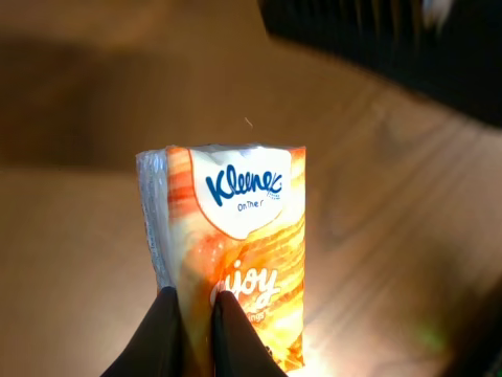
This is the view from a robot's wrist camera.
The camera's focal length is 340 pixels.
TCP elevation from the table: 153 millimetres
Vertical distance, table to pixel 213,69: 0 millimetres
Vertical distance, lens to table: 248 millimetres
